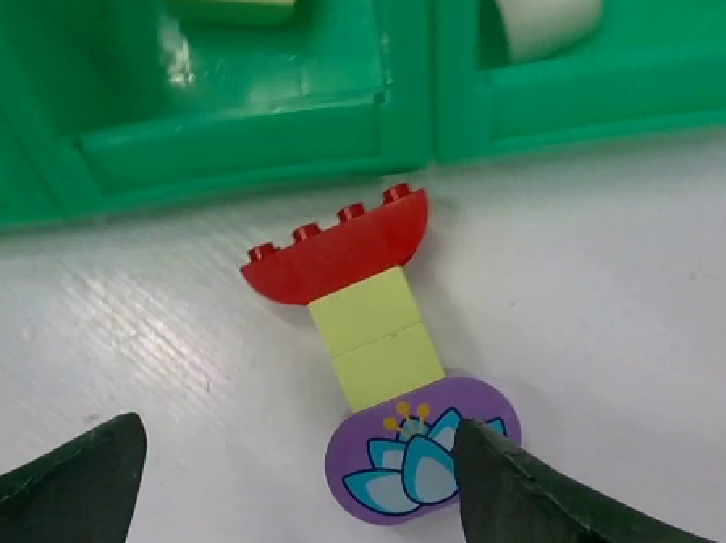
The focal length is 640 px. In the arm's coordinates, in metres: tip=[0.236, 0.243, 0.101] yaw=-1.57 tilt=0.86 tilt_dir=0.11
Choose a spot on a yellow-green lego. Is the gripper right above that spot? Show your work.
Yellow-green lego: pixel (396, 364)
Where the gripper would land: (336, 398)
Offset right in the picture ≈ 0.023 m
Offset up in the picture ≈ 0.014 m
Picture right, in the arm's axes = (cos(yaw), sin(yaw)) = (cos(-1.57), sin(-1.57)) = (0.001, -1.000)
Picture up, in the arm's axes = (-sin(yaw), cos(yaw)) = (1.000, 0.001)
Move = offset right · picture right + offset up · picture up = 0.023 · (0.001, -1.000) + 0.014 · (1.000, 0.001) = (0.014, -0.023) m
New position = tip + move = (0.236, 0.243) + (0.014, -0.023) = (0.250, 0.220) m
Distance to move = √(0.014² + (-0.023)²) = 0.027 m
Lined up (within 0.02 m)? 0.027 ≥ 0.02, so no
